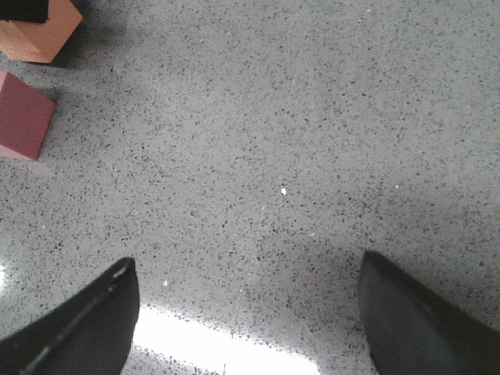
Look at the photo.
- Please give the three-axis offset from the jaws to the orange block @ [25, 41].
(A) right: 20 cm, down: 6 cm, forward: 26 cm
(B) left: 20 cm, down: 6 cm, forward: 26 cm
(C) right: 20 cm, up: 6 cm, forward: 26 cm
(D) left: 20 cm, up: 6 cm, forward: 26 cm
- D
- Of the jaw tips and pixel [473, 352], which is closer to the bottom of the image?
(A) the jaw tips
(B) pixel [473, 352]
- B
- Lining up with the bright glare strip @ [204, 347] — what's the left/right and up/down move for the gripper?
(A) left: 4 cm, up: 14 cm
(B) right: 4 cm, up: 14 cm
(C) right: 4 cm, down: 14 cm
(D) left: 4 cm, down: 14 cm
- D
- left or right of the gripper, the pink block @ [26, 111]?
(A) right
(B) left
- B
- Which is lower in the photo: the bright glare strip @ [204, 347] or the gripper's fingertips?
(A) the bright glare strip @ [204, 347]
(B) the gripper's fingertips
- A
